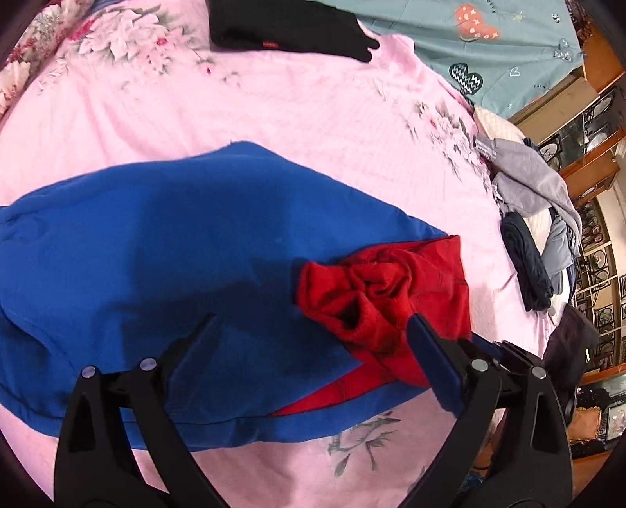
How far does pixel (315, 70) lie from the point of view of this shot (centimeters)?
Depth: 25.4 centimeters.
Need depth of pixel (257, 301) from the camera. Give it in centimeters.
Looks like 13.3 centimeters.
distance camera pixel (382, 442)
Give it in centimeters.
That's 13.9 centimeters.
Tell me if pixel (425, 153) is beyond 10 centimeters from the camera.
yep
